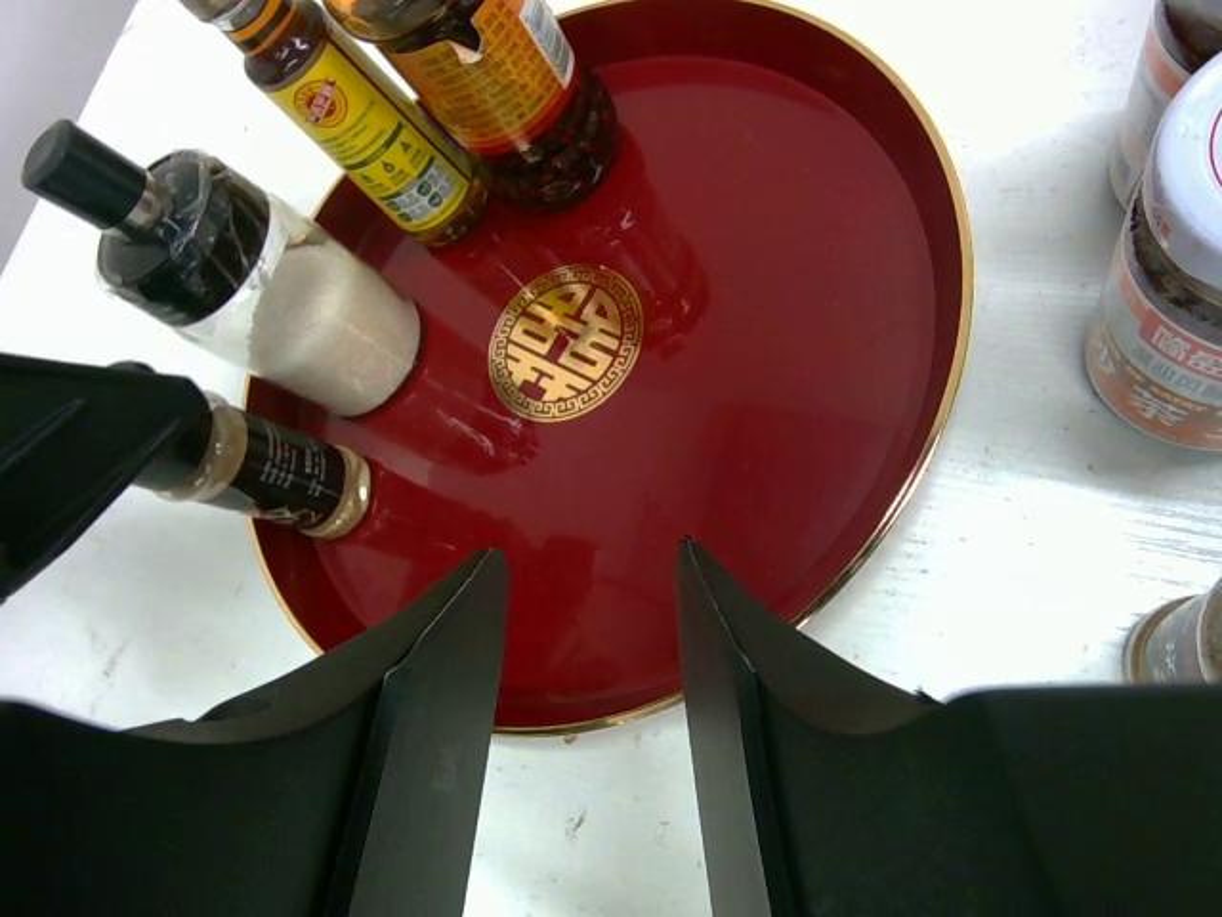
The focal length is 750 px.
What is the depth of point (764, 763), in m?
0.059
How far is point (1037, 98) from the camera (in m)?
0.259
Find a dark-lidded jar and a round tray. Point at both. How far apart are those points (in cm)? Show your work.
Dark-lidded jar: at (493, 71), depth ≈ 26.0 cm
Round tray: at (711, 354), depth ≈ 27.5 cm
Offset across the image ≈ 12.4 cm
Depth offset = 27.5 - 26.0 = 1.5 cm
Distance = √(offset across the image² + depth offset²) = √(12.4² + 1.5²) = 12.5 cm
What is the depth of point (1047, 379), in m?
0.230
